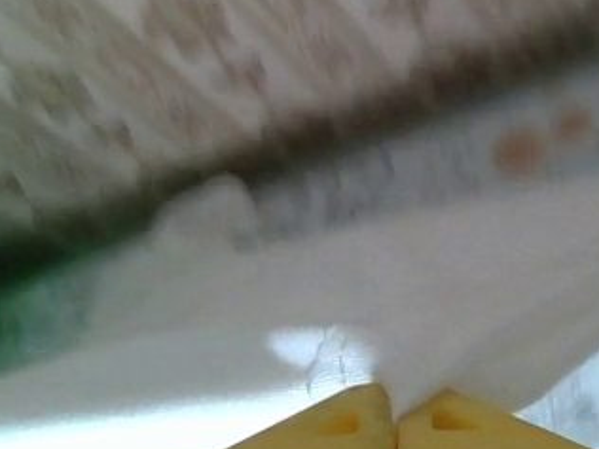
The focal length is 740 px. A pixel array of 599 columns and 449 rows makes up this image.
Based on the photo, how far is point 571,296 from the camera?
13.5 cm

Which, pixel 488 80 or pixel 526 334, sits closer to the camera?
pixel 526 334

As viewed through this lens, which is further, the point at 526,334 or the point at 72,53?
the point at 72,53

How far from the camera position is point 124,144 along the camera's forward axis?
649 mm

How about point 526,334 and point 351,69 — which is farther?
point 351,69

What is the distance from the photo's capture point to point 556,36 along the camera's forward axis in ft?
1.66

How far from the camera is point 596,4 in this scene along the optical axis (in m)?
0.48

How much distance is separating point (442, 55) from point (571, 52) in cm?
9.5

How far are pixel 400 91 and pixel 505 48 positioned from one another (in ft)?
0.29

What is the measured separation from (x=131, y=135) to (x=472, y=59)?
292 mm

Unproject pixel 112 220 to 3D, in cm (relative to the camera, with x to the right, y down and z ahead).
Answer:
(-18.0, -0.6, 75.3)

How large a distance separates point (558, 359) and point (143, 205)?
2.071ft

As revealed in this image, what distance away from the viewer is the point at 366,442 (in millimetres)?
78

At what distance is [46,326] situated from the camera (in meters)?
0.73

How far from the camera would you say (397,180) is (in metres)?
0.55

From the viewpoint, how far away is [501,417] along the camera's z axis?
0.264 feet

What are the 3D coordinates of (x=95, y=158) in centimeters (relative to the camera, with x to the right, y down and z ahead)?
(-17.6, -6.0, 66.8)

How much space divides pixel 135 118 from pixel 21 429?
0.42 meters

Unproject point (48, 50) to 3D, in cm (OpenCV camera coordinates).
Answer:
(-18.4, -12.9, 55.7)

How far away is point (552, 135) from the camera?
19.07 inches

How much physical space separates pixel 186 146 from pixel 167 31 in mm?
135
